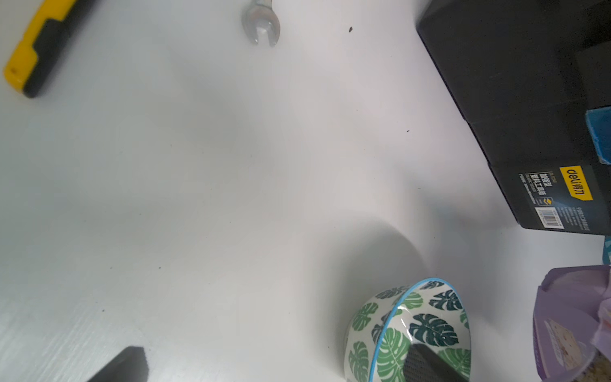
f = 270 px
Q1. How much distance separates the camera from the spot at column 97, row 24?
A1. 13.3 centimetres.

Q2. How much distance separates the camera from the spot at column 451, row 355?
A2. 23.6 centimetres.

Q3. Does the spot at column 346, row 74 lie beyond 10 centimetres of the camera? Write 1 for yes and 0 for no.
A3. 1

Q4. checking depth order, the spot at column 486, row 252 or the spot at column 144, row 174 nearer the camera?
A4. The spot at column 144, row 174.

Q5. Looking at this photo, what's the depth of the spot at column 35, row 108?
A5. 11.5 centimetres.

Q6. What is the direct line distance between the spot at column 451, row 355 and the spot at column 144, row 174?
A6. 26.7 centimetres.

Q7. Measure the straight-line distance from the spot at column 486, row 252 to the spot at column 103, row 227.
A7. 42.2 centimetres.

